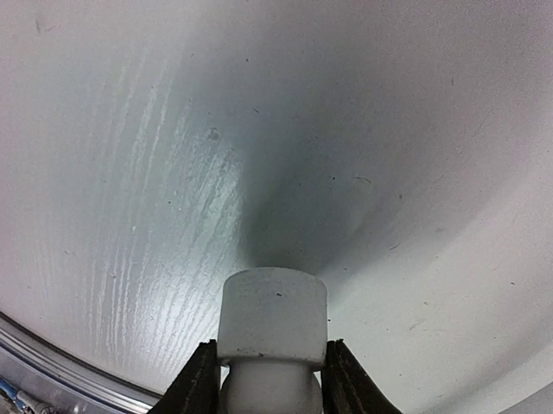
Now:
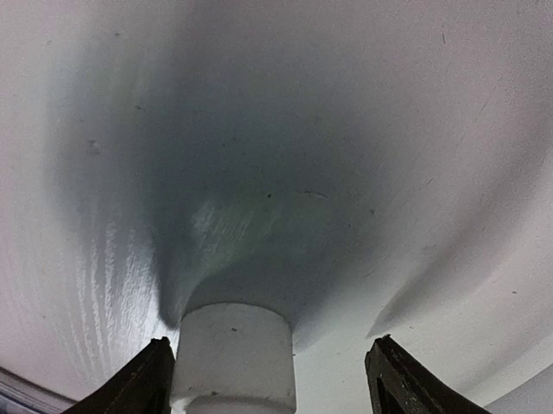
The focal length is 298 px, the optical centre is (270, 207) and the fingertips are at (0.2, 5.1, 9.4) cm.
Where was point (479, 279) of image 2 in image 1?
[481, 264]
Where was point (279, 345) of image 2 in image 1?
[318, 309]
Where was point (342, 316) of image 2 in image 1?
[372, 282]
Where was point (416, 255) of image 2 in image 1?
[431, 234]
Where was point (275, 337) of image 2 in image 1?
[314, 302]
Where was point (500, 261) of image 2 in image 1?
[497, 250]
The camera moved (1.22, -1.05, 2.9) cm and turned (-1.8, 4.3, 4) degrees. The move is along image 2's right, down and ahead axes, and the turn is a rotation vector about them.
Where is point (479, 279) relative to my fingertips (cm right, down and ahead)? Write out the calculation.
In image 1: (481, 264)
Lens distortion: too large to triangulate
Depth by eye ≈ 8.7 cm
Right of the camera ≈ 7.6 cm
Down from the camera ≈ 2.6 cm
From the fingertips = (right, down, depth) - fingertips = (7.6, 2.6, 8.7) - (0.2, 5.1, 9.4) = (7.4, -2.5, -0.7) cm
Between the fingers? no
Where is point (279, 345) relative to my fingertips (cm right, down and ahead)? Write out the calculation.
In image 1: (318, 309)
Lens distortion: too large to triangulate
Depth by eye ≈ 8.0 cm
Right of the camera ≈ 0.3 cm
Down from the camera ≈ 4.0 cm
From the fingertips = (right, down, depth) - fingertips = (0.3, 4.0, 8.0) - (0.2, 5.1, 9.4) = (0.1, -1.1, -1.4) cm
Between the fingers? maybe
